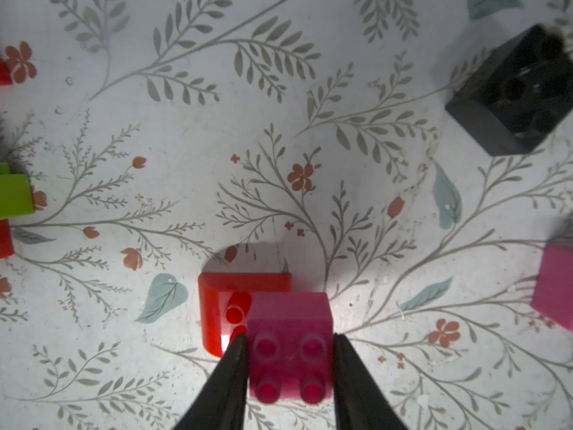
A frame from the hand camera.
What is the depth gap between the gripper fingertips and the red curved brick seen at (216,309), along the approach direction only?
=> 0.021 m
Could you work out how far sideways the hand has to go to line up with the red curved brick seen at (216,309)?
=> left 0.038 m
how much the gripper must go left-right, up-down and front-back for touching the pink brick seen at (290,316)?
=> left 0.002 m, up 0.017 m, back 0.000 m
